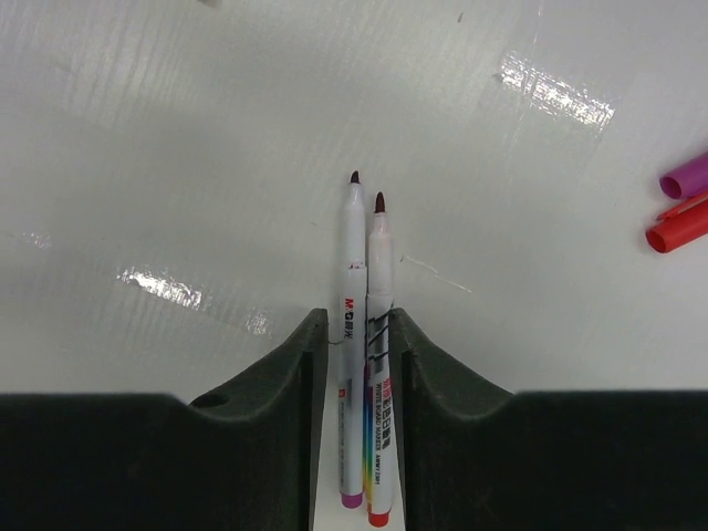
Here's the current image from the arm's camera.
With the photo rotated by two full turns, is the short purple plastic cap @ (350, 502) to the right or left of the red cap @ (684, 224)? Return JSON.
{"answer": "left"}

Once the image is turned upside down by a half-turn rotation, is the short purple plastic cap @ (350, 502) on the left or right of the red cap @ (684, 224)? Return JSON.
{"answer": "right"}

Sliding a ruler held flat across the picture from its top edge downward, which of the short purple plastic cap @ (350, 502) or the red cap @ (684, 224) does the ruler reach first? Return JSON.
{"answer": "the red cap"}

